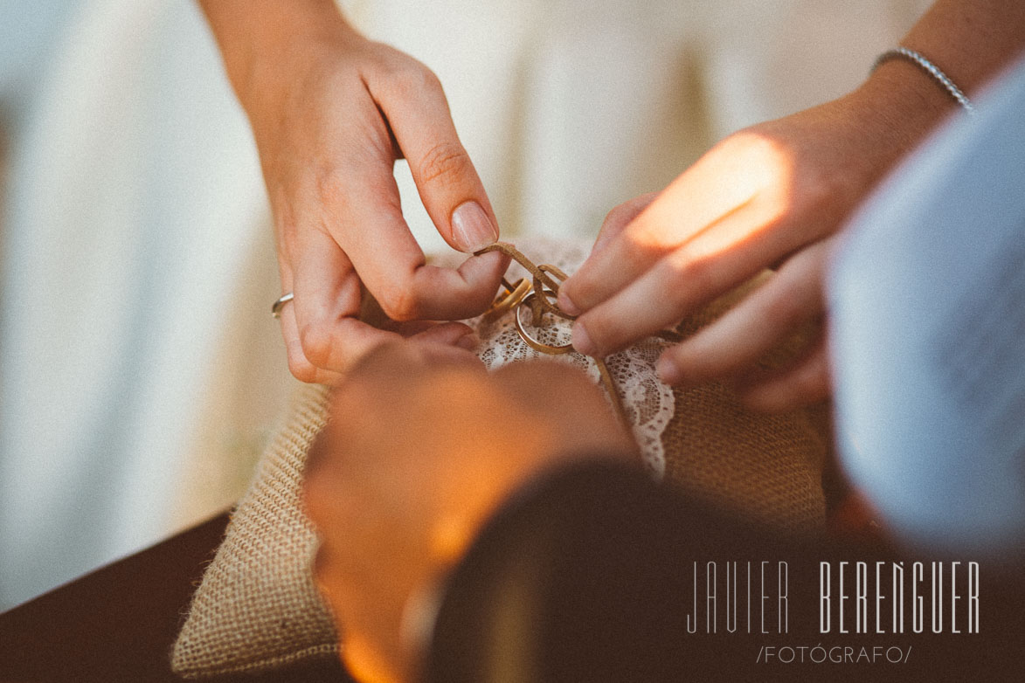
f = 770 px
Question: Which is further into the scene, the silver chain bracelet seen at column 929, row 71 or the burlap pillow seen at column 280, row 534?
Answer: silver chain bracelet

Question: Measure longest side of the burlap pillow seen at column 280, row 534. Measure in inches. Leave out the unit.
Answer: 8.3

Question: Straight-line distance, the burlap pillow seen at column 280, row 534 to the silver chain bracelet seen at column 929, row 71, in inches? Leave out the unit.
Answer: 11.9

